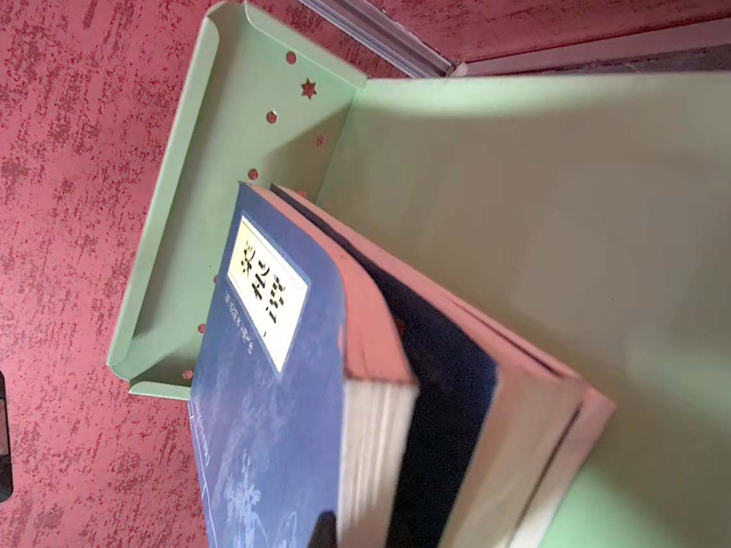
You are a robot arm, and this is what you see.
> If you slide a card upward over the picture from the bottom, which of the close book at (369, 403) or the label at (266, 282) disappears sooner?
the close book
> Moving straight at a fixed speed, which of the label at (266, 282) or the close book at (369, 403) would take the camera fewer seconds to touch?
the close book
